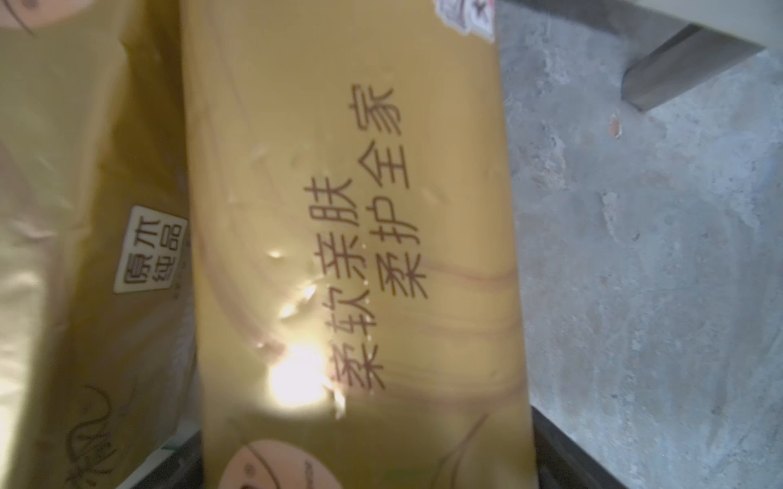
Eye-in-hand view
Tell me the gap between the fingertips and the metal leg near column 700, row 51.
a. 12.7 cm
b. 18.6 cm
b.
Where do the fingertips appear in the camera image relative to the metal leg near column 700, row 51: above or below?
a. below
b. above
a.
